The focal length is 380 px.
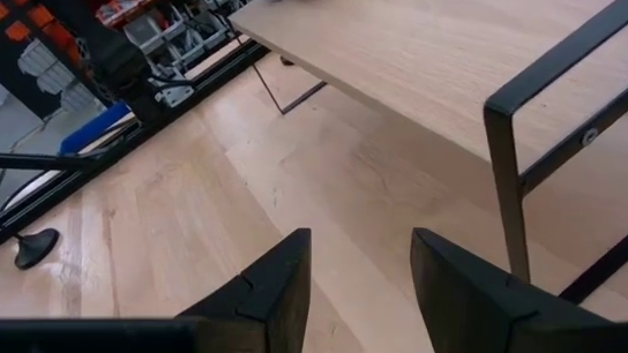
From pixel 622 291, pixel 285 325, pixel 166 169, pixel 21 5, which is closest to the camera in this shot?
pixel 285 325

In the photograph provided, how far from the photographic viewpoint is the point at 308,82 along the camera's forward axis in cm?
56.4

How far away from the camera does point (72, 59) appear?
2.547m

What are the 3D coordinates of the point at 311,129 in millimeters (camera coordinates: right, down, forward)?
(-3, -59, 477)

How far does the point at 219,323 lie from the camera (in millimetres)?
41

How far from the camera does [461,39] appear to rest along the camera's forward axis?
0.662 ft

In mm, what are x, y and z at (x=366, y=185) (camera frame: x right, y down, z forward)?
(52, 9, 367)

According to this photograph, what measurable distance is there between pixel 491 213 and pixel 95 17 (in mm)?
614

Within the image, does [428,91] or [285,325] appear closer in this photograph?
[285,325]

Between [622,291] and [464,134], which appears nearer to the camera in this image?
[464,134]

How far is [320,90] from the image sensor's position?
1.747 feet

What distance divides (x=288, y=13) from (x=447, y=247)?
0.324m

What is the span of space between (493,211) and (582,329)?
0.876 ft

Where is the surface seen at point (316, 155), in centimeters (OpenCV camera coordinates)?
(0.4, -2.5, 43.5)

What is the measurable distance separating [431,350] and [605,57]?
191 millimetres

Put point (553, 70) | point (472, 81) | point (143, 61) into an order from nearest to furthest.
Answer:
point (553, 70)
point (472, 81)
point (143, 61)

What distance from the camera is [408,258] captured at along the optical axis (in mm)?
292

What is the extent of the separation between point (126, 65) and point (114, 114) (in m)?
1.999

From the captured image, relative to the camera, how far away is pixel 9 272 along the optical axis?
0.566 metres

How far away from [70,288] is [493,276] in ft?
1.754

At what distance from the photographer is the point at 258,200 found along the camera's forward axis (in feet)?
1.401

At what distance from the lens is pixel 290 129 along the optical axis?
1.637 ft

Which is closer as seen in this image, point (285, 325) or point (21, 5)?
point (285, 325)
